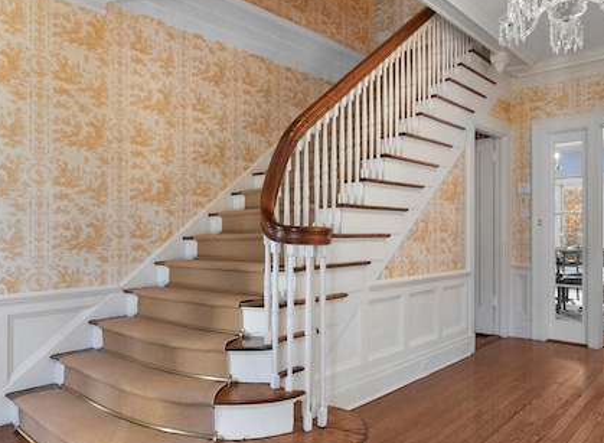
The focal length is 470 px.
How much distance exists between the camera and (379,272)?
11.4 feet

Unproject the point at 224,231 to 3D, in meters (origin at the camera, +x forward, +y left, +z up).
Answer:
(4.14, 0.66, -0.09)

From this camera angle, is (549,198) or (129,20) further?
(549,198)

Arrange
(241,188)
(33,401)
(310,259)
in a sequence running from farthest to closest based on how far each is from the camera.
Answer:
(241,188) > (33,401) > (310,259)

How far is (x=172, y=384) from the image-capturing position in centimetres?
258

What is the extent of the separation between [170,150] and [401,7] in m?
3.67

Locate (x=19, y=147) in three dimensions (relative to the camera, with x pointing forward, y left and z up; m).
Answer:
(3.16, 1.78, 0.46)

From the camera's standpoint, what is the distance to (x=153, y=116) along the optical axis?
3.78 metres

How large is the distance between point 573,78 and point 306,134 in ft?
11.7

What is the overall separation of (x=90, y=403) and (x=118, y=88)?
2.16m

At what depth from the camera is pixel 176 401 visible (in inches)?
94.3

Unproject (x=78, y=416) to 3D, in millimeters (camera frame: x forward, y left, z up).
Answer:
(2683, 1212, -1065)

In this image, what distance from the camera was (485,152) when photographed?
5.37 meters

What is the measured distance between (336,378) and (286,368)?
62 centimetres

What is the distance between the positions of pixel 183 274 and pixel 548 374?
121 inches

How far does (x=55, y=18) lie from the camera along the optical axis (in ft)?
10.9

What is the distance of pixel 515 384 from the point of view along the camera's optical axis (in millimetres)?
3580

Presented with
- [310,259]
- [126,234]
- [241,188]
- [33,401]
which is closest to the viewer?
[310,259]

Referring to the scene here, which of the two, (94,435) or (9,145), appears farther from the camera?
(9,145)

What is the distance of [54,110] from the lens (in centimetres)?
330

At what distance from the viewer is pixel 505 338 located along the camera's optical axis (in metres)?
5.17

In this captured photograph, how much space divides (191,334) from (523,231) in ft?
12.9

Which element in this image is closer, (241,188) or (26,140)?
(26,140)
